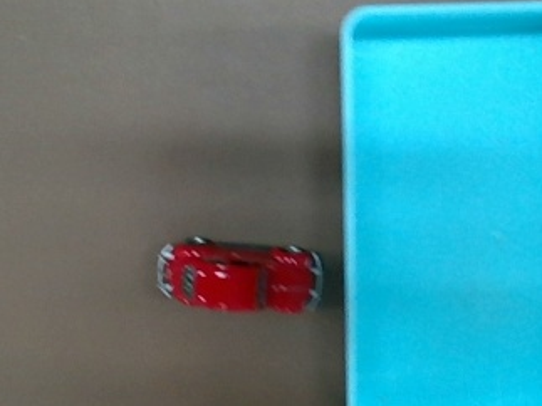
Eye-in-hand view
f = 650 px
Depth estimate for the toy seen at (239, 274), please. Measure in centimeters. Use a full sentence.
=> The distance between the lens and the toy seen at (239, 274) is 43.1 cm.
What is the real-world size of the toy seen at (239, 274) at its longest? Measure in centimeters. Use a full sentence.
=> The physical length of the toy seen at (239, 274) comes to roughly 12.0 cm.
